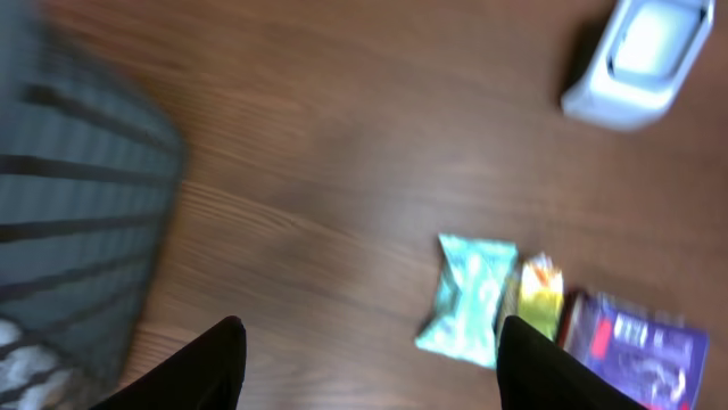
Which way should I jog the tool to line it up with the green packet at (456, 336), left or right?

Hmm, right.

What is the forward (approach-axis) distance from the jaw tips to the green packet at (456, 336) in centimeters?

22.9 cm or so.

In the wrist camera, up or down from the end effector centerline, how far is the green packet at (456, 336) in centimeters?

Looks like 23.4 cm down.

